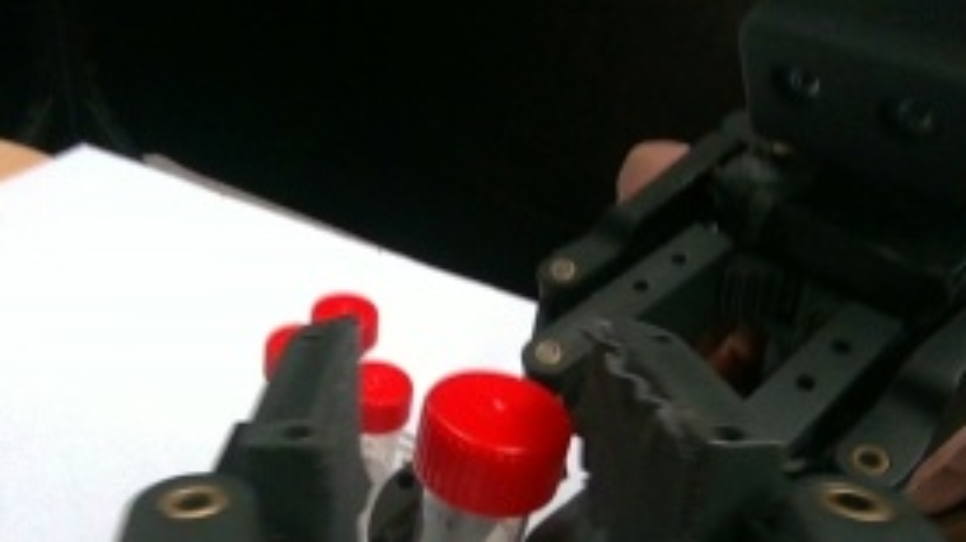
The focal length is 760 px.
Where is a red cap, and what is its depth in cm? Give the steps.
Location: (495, 421)
Opposite edges: (422, 430), (563, 459)
Size in pixels = sqrt((563 - 422)^2 + (459 - 430)^2) = 144 px
Real size ≈ 2.0 cm
Depth = focal length * real size / size in pixels = 760 * 2.0 / 144 = 10.6 cm
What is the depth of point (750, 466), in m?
0.073
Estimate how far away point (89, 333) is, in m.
0.403
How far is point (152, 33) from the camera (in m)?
1.273
